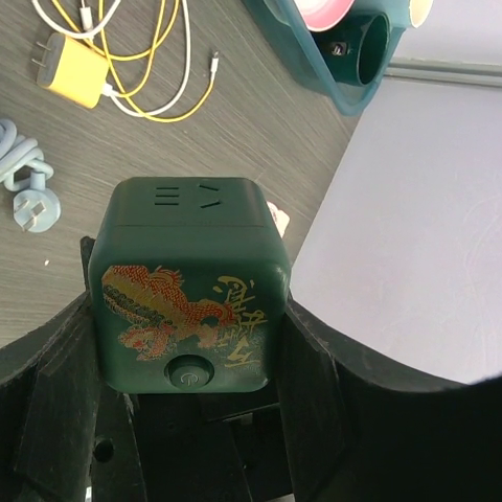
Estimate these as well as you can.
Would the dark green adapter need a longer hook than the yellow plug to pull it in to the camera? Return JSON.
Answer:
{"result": "no"}
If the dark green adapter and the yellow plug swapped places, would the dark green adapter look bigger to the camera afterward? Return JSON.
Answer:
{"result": "no"}
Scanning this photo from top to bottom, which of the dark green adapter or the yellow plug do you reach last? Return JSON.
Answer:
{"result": "the dark green adapter"}
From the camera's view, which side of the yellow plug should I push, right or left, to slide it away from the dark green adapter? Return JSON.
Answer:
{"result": "right"}
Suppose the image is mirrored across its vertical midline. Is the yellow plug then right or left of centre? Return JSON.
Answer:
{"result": "right"}
